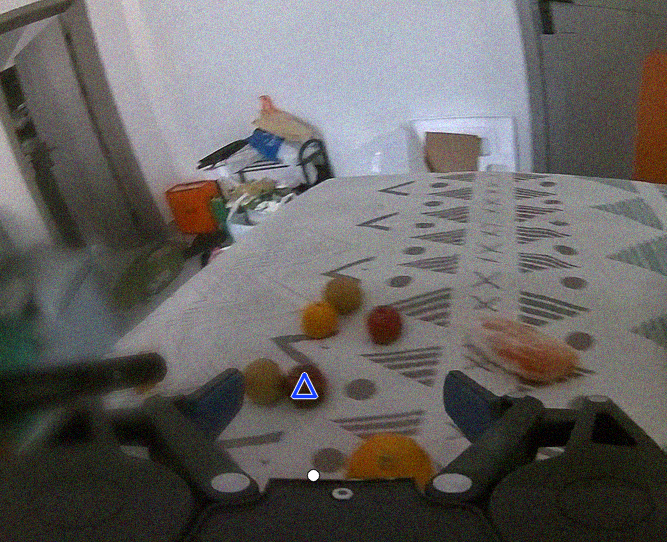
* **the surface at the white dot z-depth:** 17.2 cm.
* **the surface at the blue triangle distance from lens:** 20.5 cm.
